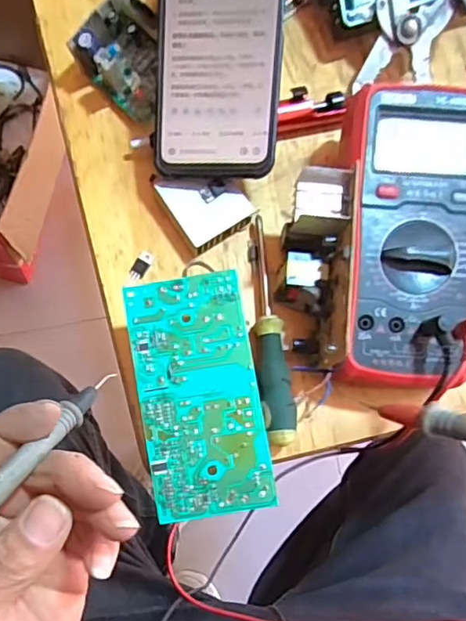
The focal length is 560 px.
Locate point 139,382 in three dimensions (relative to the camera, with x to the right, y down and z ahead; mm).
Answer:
(-57, 45, 335)

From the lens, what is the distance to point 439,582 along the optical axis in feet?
1.746

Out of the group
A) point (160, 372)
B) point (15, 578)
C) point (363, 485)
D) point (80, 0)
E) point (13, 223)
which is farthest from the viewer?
point (13, 223)

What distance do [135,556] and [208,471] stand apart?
174 millimetres

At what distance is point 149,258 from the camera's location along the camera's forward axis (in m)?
0.400

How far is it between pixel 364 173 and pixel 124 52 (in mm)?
190

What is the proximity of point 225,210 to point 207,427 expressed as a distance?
0.500 ft

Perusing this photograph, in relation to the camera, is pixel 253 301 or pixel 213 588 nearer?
pixel 253 301

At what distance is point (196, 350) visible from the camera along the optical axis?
344 millimetres

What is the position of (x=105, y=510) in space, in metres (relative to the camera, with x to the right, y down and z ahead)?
(-0.053, 0.083, 0.215)

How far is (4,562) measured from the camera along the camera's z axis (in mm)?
195

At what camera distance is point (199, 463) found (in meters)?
0.323

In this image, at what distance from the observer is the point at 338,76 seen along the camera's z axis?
1.508ft

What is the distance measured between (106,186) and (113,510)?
26.3 centimetres

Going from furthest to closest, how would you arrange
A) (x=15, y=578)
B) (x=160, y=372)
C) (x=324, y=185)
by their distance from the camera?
(x=324, y=185)
(x=160, y=372)
(x=15, y=578)

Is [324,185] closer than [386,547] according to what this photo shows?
Yes

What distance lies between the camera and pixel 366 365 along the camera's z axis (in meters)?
0.360

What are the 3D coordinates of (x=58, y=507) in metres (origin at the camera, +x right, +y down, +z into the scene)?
(-0.070, 0.078, 0.205)

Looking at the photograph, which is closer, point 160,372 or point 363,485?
point 160,372

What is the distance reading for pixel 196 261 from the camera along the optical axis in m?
0.405

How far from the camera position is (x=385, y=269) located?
375 mm

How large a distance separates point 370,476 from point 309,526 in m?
0.107
